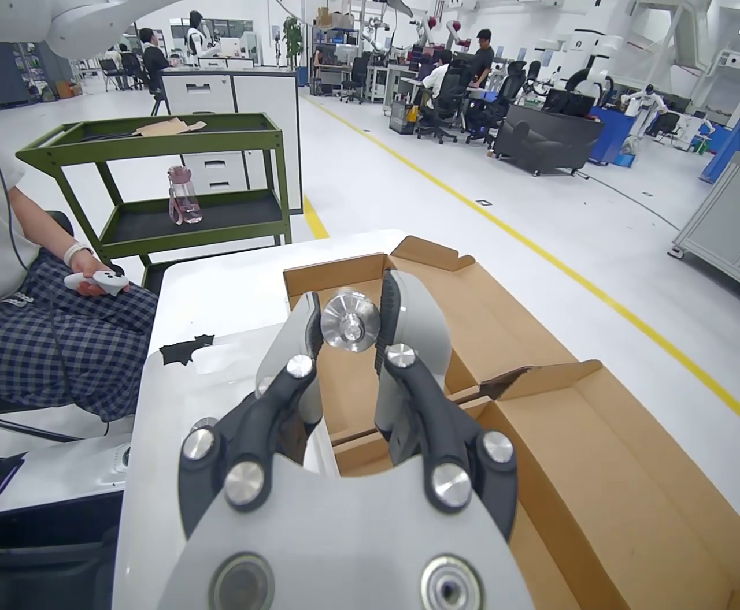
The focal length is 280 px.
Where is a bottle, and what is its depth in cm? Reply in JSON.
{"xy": [183, 202], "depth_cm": 107.5}
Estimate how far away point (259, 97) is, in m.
1.559
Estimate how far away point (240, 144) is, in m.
0.843
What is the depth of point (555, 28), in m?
3.797
